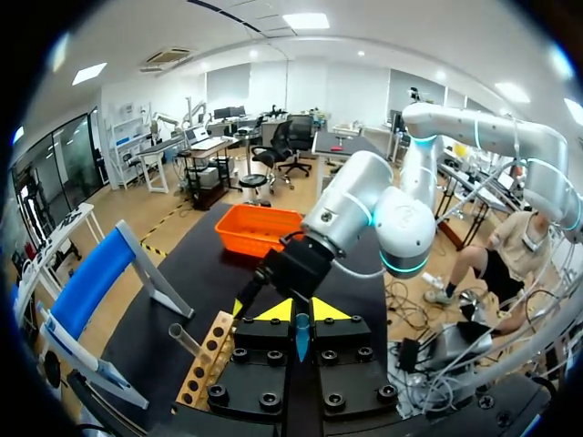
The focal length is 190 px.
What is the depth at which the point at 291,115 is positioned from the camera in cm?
296.1

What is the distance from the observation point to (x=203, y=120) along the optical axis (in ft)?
8.213

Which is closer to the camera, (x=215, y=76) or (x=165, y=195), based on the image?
(x=165, y=195)

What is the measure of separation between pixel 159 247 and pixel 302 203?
5.632ft

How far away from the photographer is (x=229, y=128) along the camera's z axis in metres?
4.465

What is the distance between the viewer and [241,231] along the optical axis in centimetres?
66.2

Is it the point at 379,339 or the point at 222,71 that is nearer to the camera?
the point at 379,339

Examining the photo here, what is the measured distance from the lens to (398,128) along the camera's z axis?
13.057 ft

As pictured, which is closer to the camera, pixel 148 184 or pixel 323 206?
pixel 323 206

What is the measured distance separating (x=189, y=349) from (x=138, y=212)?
2940 millimetres

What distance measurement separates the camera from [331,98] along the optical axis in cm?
404.0

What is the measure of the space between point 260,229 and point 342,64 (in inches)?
198.17

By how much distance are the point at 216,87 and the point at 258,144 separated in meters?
2.909

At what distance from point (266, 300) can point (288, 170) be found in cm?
278.5

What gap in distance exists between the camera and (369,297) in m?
0.472

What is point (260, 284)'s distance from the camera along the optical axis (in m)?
0.319

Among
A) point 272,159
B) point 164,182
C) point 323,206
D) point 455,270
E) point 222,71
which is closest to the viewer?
point 323,206

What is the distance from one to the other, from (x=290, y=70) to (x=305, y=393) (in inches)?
220.33

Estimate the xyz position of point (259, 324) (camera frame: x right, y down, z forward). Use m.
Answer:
(-0.023, 0.052, 0.093)

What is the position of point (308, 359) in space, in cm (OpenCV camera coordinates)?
(1.4, 27.4, 33.8)

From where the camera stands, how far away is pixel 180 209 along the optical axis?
215.5 cm

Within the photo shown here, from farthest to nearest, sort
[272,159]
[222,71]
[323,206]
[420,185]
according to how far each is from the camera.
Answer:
[222,71] > [272,159] > [420,185] > [323,206]

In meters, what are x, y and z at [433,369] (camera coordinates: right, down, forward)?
(0.765, 0.822, 0.696)
